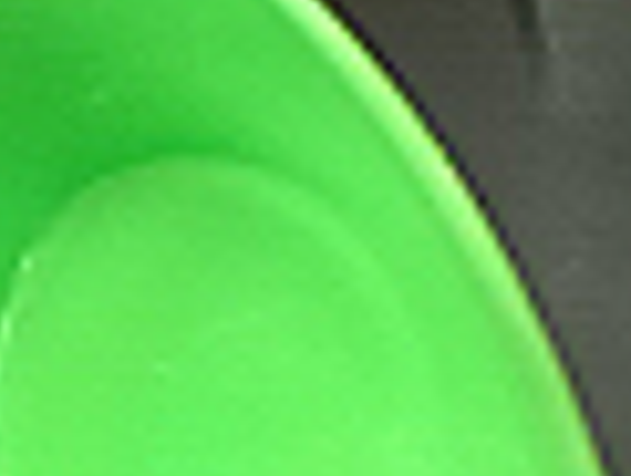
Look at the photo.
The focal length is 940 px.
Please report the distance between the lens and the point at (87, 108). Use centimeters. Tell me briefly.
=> It's about 17.1cm away.
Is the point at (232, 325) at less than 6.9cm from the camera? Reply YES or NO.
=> NO
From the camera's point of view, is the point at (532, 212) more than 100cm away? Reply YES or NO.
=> NO
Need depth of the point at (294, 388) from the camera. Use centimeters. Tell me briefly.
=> 15.8cm from the camera.
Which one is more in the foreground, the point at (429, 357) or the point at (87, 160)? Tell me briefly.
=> The point at (429, 357) is nearer the lens.
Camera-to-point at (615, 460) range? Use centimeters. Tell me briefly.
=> 45.3cm from the camera.
